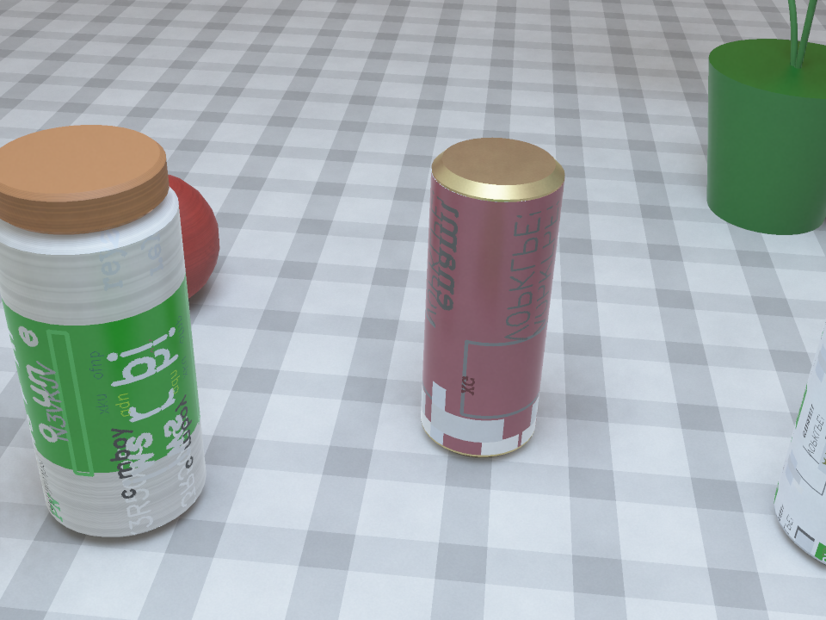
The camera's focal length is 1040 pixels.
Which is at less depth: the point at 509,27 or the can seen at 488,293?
The can seen at 488,293.
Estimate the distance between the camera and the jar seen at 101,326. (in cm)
Approximately 35.7 cm.
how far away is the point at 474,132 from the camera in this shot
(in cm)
Approximately 77.5 cm.
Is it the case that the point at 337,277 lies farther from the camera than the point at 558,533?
Yes.
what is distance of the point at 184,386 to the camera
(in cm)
Approximately 39.7 cm.
